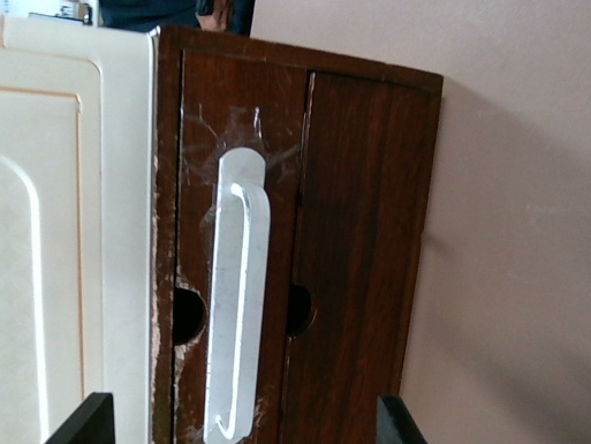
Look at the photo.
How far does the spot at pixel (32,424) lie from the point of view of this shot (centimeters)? approx. 26.0 cm
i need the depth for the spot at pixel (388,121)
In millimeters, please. approx. 319 mm
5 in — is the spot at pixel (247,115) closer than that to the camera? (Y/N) N
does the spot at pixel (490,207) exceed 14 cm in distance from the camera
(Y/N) Y
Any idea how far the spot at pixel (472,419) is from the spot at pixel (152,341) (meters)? approx. 0.229 m
